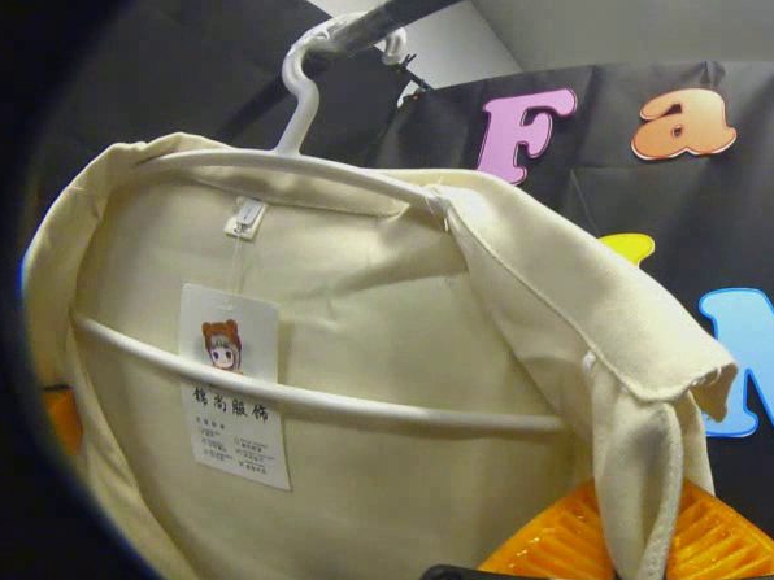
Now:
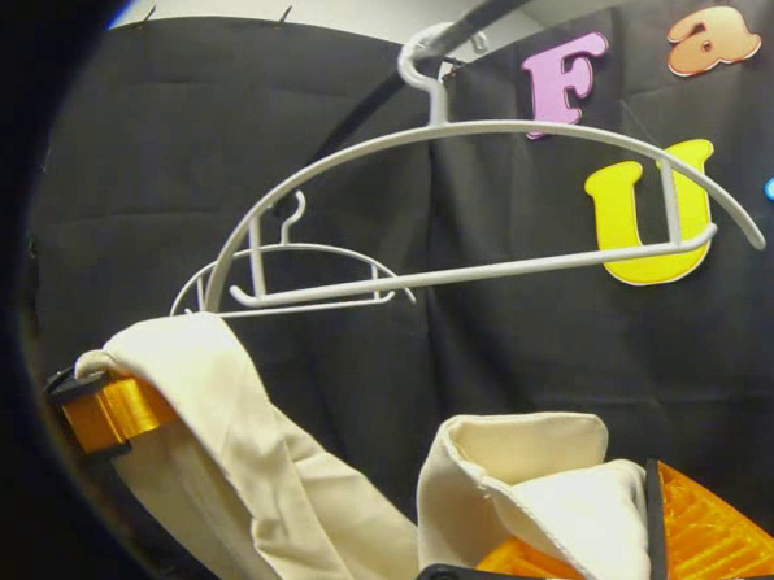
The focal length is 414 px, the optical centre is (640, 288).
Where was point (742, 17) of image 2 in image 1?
[724, 106]
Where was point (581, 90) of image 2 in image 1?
[533, 149]
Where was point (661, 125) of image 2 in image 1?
[606, 209]
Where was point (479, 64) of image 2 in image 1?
[444, 94]
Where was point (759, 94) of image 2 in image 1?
[719, 194]
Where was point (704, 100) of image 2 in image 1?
[658, 191]
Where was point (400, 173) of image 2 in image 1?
hidden
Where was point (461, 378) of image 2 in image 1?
hidden
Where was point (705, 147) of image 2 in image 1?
[646, 244]
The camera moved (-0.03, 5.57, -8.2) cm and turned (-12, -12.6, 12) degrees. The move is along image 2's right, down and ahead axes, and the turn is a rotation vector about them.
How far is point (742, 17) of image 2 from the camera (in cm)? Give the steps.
In image 1: (724, 106)
Lens distortion: too large to triangulate
Depth by eye ~ 77.9 cm
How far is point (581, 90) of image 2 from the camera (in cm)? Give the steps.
In image 1: (533, 149)
Lens distortion: too large to triangulate
Depth by eye ~ 93.1 cm
